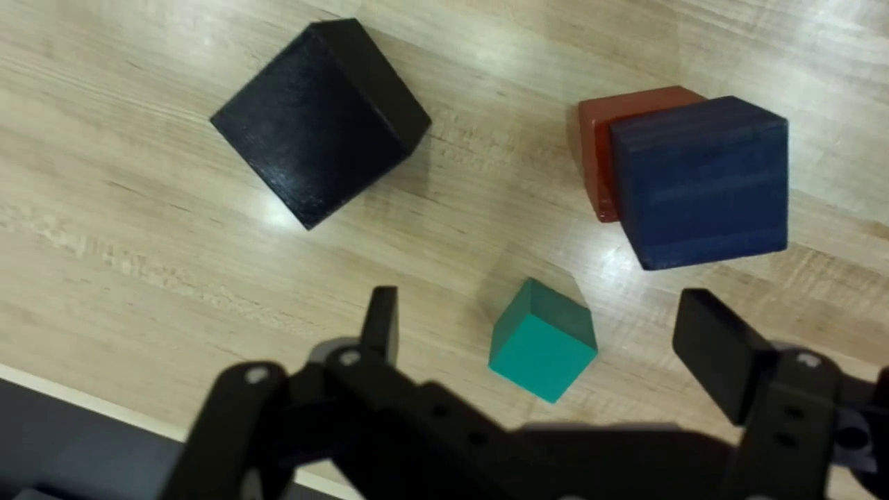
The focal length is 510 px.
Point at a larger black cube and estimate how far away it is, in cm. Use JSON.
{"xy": [312, 131], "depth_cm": 21.9}
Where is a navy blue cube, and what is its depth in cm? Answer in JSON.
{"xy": [705, 184], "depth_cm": 18.0}
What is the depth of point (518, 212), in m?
0.295
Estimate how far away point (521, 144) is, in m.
0.278
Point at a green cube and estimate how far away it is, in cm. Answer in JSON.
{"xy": [542, 357], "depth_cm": 28.0}
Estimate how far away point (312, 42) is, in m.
0.203
